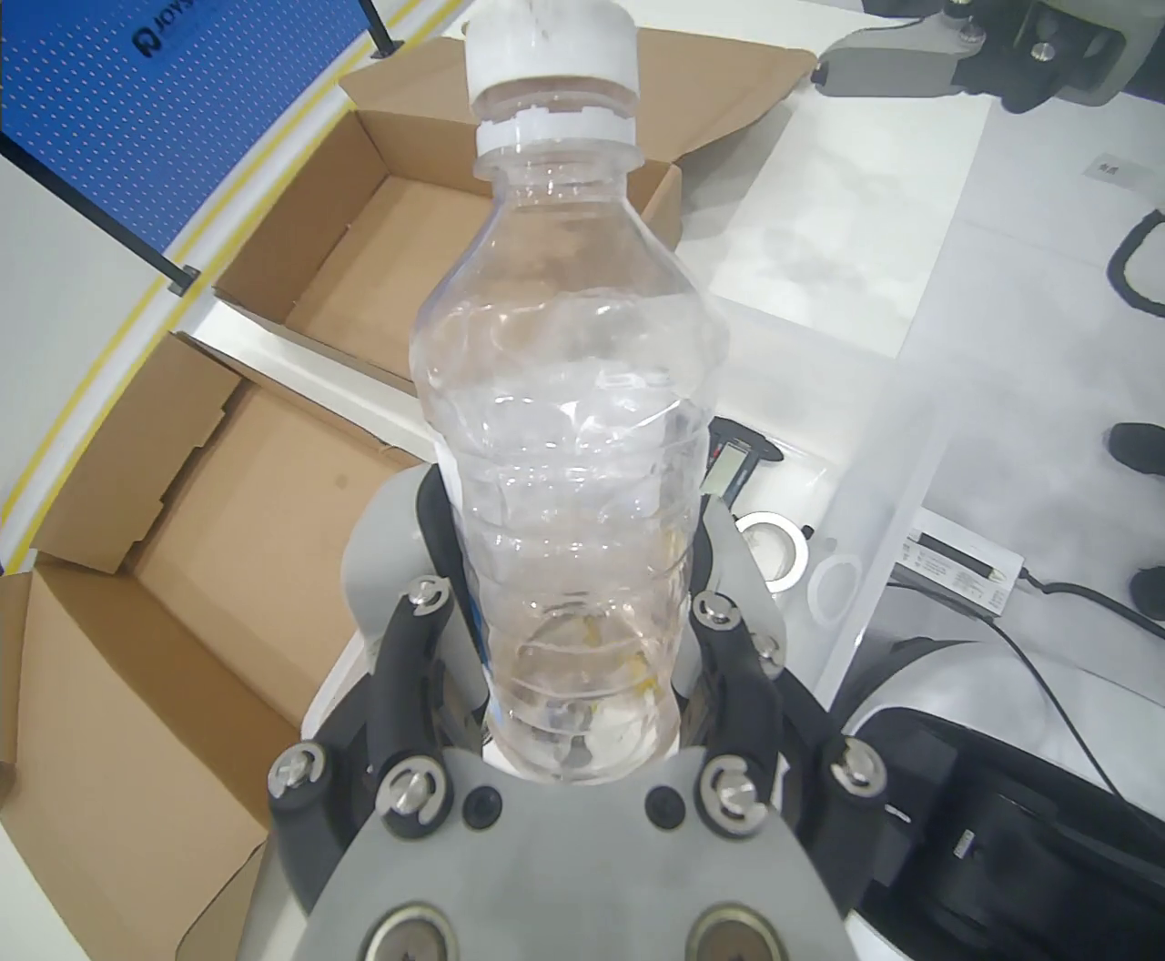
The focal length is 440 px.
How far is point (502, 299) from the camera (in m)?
0.077
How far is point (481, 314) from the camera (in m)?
0.077
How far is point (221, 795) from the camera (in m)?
0.228
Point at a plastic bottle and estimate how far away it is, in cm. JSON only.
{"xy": [564, 410], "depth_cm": 8.0}
